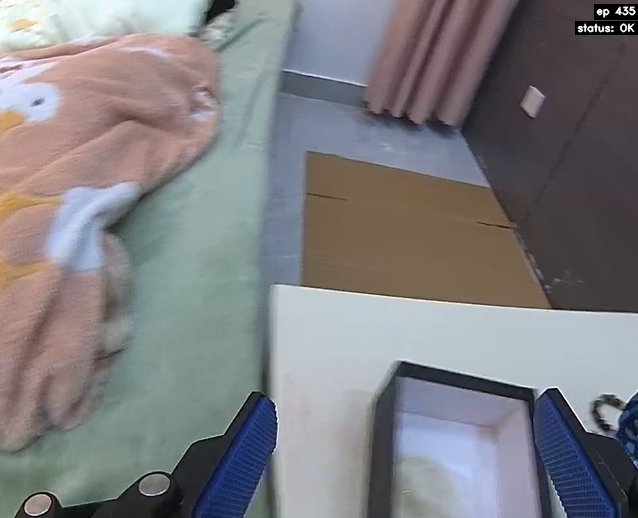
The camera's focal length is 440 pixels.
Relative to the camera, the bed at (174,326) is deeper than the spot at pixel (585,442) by 24.9 cm.
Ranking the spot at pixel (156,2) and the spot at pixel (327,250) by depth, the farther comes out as the spot at pixel (327,250).
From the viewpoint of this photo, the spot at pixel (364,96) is 175.4 cm away.
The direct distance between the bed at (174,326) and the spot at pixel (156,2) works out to 64.1 cm.
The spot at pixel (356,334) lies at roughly 35.4 cm from the camera.
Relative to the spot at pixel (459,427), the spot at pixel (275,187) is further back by 96.1 cm.
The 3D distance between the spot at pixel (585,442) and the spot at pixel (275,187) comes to 122.6 cm.
